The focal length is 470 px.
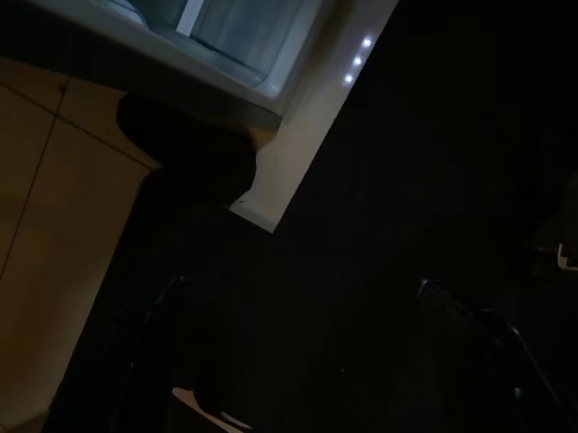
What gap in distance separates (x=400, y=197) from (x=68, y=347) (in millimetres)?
602

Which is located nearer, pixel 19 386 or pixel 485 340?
pixel 485 340

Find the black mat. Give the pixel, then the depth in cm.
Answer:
(397, 191), 61.7 cm

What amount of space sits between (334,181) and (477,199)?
178mm

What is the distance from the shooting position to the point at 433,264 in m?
0.618

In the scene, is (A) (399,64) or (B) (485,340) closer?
(B) (485,340)

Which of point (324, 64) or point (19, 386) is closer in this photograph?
point (324, 64)

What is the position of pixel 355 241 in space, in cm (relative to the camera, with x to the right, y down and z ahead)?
(8.7, 3.4, 63.5)

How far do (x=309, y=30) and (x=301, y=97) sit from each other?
0.098 m

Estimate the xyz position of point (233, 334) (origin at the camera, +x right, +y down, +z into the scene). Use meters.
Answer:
(-0.083, 0.175, 0.695)

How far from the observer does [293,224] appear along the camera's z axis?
651 mm

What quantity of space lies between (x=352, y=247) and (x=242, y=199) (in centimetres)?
16.5

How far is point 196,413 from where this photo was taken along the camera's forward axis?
73.2 cm

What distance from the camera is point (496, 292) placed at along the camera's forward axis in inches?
23.82

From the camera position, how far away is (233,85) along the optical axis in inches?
16.60

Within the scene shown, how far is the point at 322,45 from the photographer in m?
0.612

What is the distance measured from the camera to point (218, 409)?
0.719 metres

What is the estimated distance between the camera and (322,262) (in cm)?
64.8
